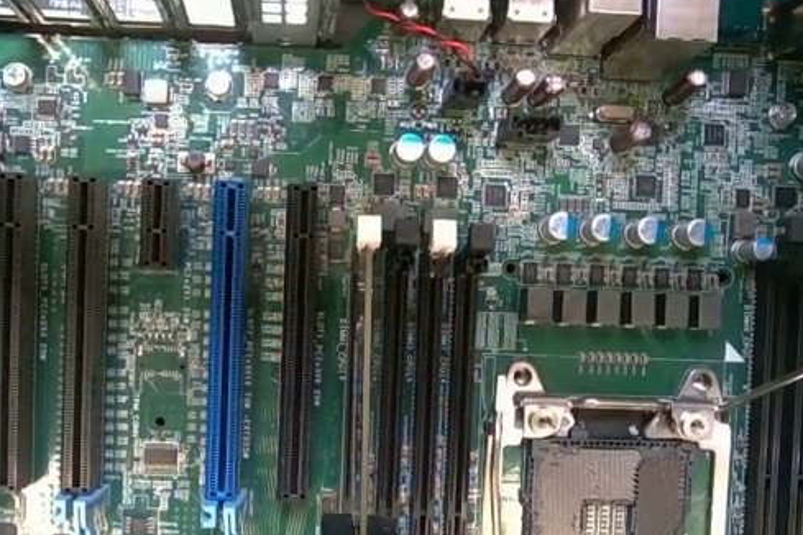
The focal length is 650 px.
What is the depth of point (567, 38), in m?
0.181
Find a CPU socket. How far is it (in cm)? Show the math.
Position in the image: (614, 502)
Opposite edges: (483, 501), (728, 510)
Size in pixels = √((728 − 483)² + (510 − 501)²) = 245 px
True size ≈ 7.6 cm
Distance = focal length × true size / size in pixels = 650 × 7.6 / 245 = 20.2 cm
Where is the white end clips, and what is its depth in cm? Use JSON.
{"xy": [371, 232], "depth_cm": 17.3}
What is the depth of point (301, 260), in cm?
18.5
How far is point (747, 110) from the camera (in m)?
0.194
